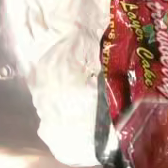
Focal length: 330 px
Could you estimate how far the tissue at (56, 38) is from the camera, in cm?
18.5 cm
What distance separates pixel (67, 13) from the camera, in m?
0.182 m
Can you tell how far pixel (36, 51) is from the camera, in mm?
199 mm
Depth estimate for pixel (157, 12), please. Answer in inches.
5.4 in
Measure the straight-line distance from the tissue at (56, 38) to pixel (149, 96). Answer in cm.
6.9 cm
